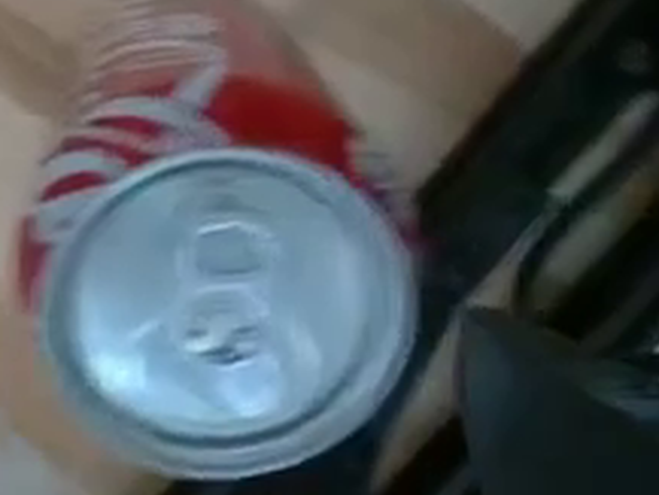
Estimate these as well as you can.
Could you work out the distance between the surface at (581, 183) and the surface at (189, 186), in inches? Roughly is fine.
6 inches.

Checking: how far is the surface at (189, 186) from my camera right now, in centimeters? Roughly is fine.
14 centimeters.

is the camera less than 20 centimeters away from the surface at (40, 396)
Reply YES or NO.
NO.

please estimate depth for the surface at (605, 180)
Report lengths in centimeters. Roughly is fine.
27 centimeters.

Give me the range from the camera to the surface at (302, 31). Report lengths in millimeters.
256 millimeters.

